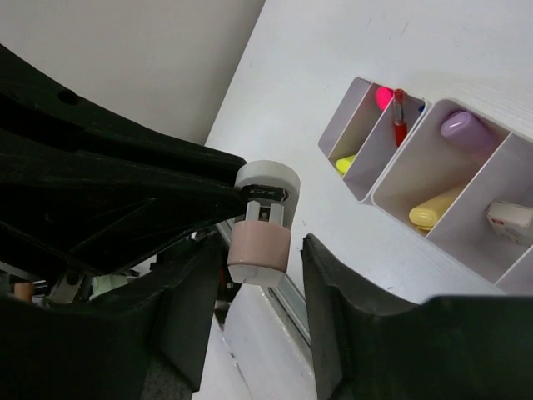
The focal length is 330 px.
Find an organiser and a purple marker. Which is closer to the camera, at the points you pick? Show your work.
Organiser: pixel (389, 178), depth ≈ 26.0 cm
Purple marker: pixel (461, 129), depth ≈ 23.3 cm
Comparison: 23.3 < 26.0
Answer: purple marker
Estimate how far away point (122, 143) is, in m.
0.13
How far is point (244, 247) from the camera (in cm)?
11.2
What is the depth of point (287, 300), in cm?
51.1
